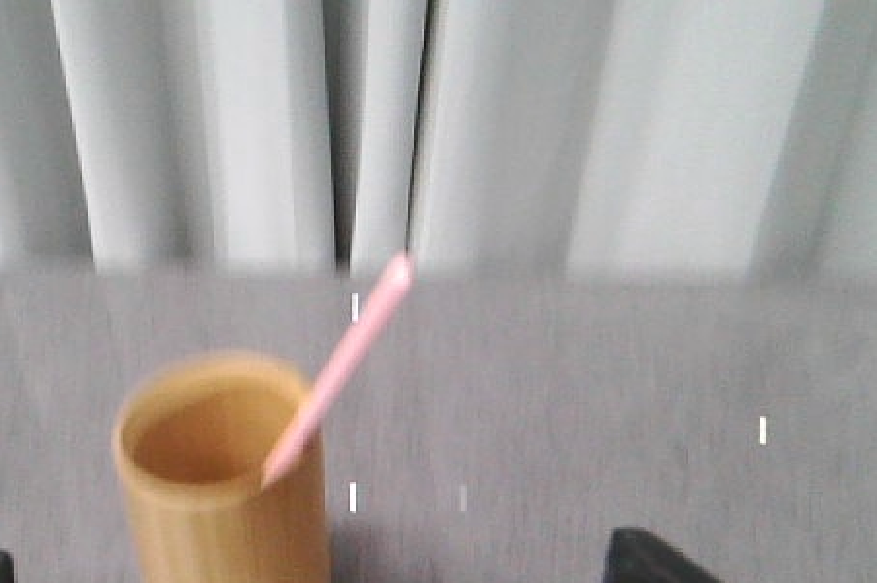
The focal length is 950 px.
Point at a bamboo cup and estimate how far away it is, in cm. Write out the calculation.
Pixel: (234, 554)
Opposite edges: (139, 558), (324, 518)
Apparent span = √((324 - 139)² + (558 - 518)²) = 189 px
Actual span ≈ 7.0 cm
Distance = focal length · actual span / apparent span = 950 · 7.0 / 189 = 35.2 cm
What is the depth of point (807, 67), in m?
0.570
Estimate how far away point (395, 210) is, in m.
0.678
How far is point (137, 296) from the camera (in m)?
0.696
